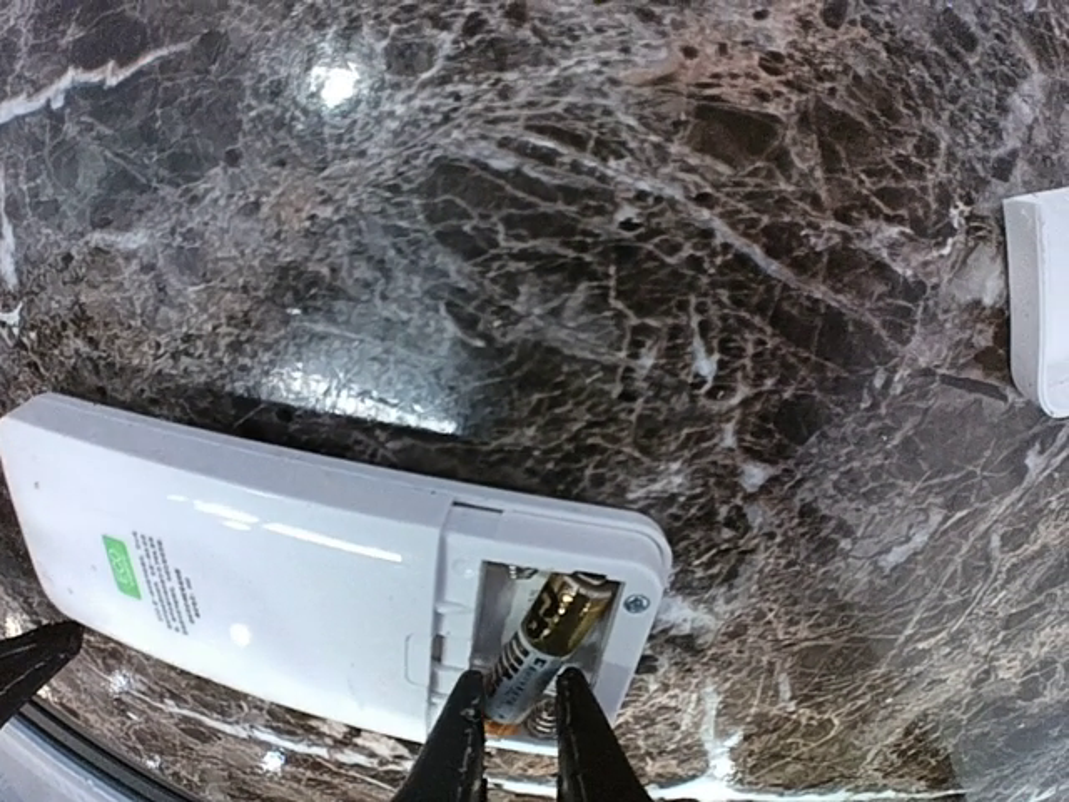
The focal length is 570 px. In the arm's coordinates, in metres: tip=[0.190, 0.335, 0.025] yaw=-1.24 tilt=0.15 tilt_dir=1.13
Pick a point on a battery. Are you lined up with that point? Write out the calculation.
Battery: at (573, 602)
Spot straight below the gripper: (520, 692)
Error right in the picture ≈ 0.008 m
Error up in the picture ≈ 0.023 m
Picture right, in the arm's axes = (cos(yaw), sin(yaw)) = (cos(-1.24), sin(-1.24)) = (0.325, -0.946)
Picture up, in the arm's axes = (-sin(yaw), cos(yaw)) = (0.946, 0.325)
Move = error right × picture right + error up × picture up = 0.008 × (0.325, -0.946) + 0.023 × (0.946, 0.325) = (0.024, 0.000) m
New position = tip + move = (0.190, 0.335) + (0.024, 0.000) = (0.214, 0.335) m
Length of the move = √(0.024² + 0.000²) = 0.024 m
Lined up (within 0.02 m)? 0.024 ≥ 0.02, so no
